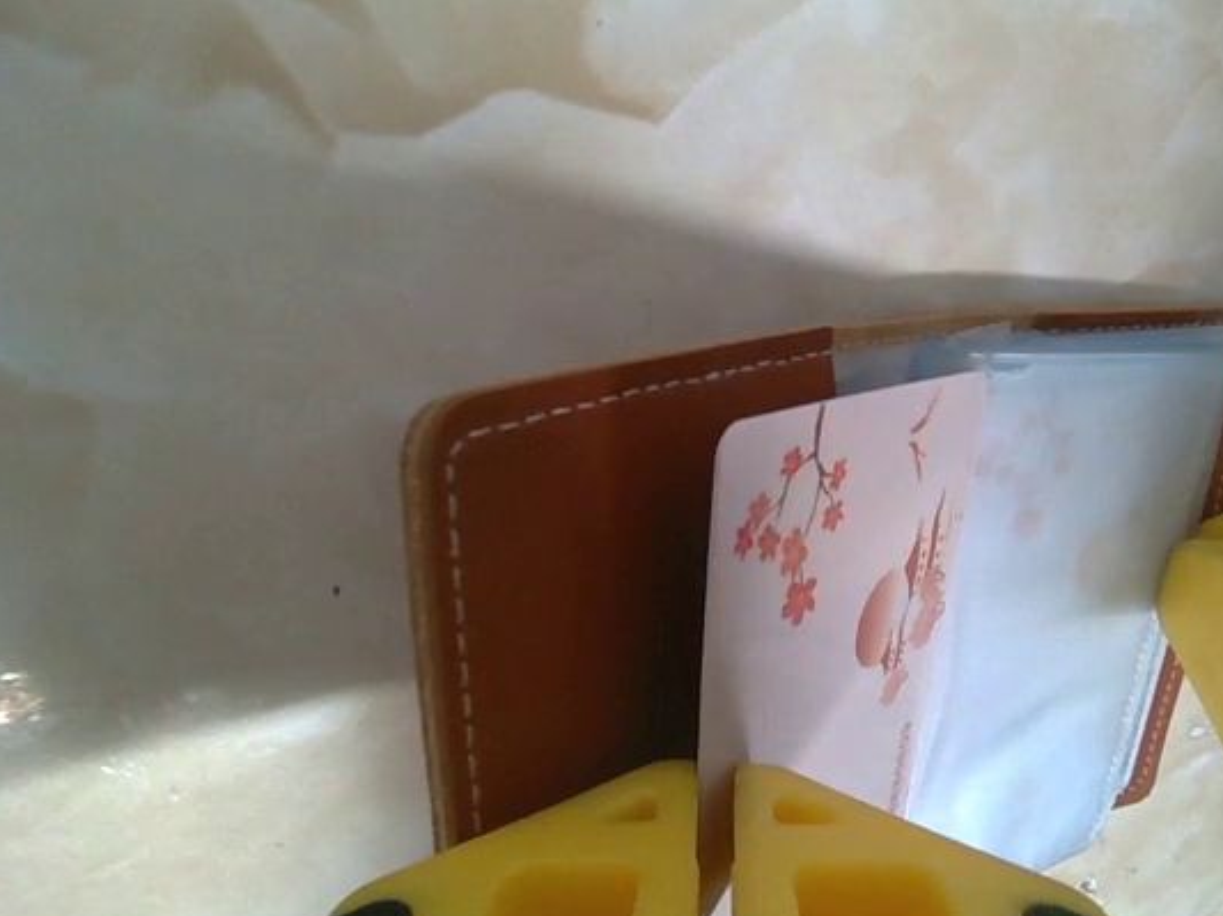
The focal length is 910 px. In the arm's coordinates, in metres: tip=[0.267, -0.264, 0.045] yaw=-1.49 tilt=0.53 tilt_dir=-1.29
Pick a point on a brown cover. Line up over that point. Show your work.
Brown cover: at (563, 586)
Going straight down, the gripper lands at: (638, 716)
Offset right in the image: about -0.009 m
Offset up in the image: about 0.019 m
Image right, in the arm's axes = (cos(yaw), sin(yaw)) = (cos(-1.49), sin(-1.49)) = (0.081, -0.997)
Image up, in the arm's axes = (-sin(yaw), cos(yaw)) = (0.997, 0.081)
Move = offset right * image right + offset up * image up = -0.009 * (0.081, -0.997) + 0.019 * (0.997, 0.081) = (0.018, 0.011) m
New position = tip + move = (0.267, -0.264) + (0.018, 0.011) = (0.285, -0.253) m
Distance to move = sqrt(0.018^2 + 0.011^2) = 0.021 m
Lined up to begin with (within 0.02 m)? 0.021 >= 0.02, so no
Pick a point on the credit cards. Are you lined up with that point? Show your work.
Credit cards: at (840, 586)
Going straight down, the gripper lands at: (638, 716)
Offset right in the image: about 0.020 m
Offset up in the image: about 0.016 m
Image right, in the arm's axes = (cos(yaw), sin(yaw)) = (cos(-1.49), sin(-1.49)) = (0.081, -0.997)
Image up, in the arm's axes = (-sin(yaw), cos(yaw)) = (0.997, 0.081)
Move = offset right * image right + offset up * image up = 0.020 * (0.081, -0.997) + 0.016 * (0.997, 0.081) = (0.018, -0.019) m
New position = tip + move = (0.267, -0.264) + (0.018, -0.019) = (0.285, -0.283) m
Distance to move = sqrt(0.018^2 + (-0.019)^2) = 0.026 m
Lined up (within 0.02 m)? 0.026 >= 0.02, so no
